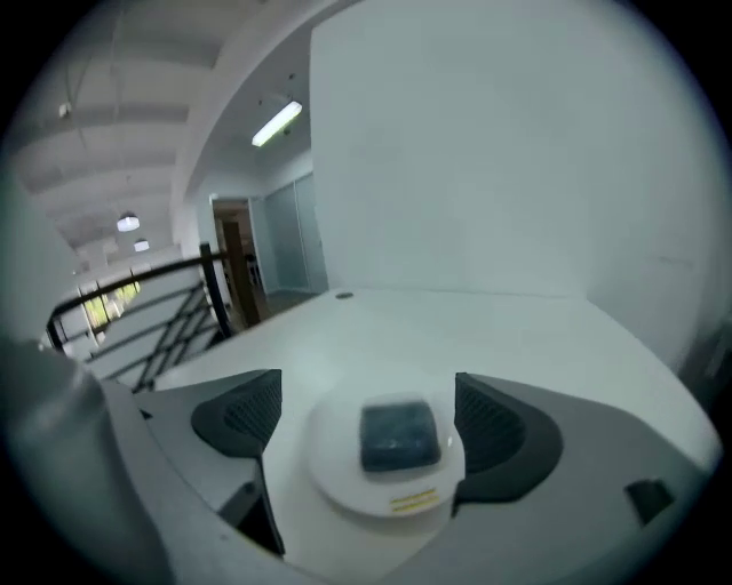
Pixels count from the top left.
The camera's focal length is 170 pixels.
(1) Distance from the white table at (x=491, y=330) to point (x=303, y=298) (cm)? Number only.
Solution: 360.3
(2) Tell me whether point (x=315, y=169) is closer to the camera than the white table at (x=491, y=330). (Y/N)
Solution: N.
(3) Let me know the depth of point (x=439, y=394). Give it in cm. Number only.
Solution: 17.8
